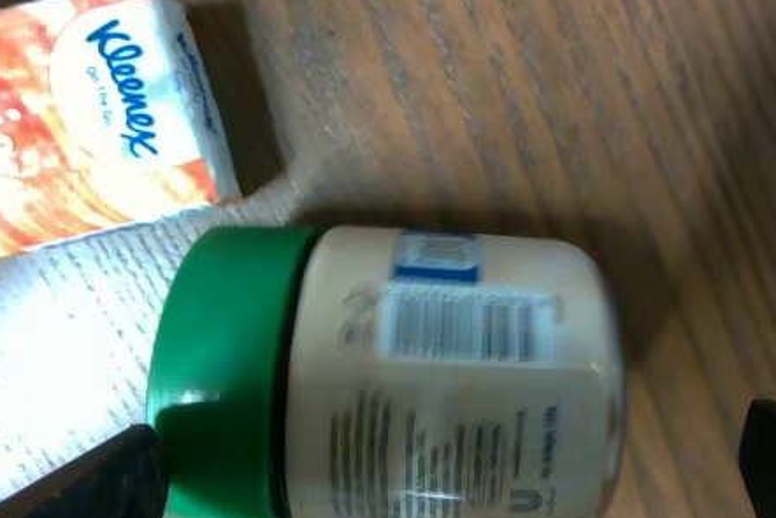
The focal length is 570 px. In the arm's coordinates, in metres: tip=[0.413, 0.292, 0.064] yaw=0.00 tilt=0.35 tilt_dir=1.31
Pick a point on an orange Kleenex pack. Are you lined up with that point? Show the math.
Orange Kleenex pack: pixel (55, 136)
Going straight down, the gripper lands at: (435, 449)
Error right in the image: about -0.080 m
Error up in the image: about 0.057 m
Image right, in the arm's axes = (cos(yaw), sin(yaw)) = (cos(0.00), sin(0.00)) = (1.000, 0.000)
Image up, in the arm's axes = (-sin(yaw), cos(yaw)) = (0.000, 1.000)
Move = error right * image right + error up * image up = -0.080 * (1.000, 0.000) + 0.057 * (0.000, 1.000) = (-0.080, 0.057) m
Target = tip + move = (0.413, 0.292) + (-0.080, 0.057) = (0.333, 0.349) m
Length of the move = sqrt((-0.080)^2 + 0.057^2) = 0.098 m
Lined up (within 0.02 m)? 0.098 >= 0.02, so no
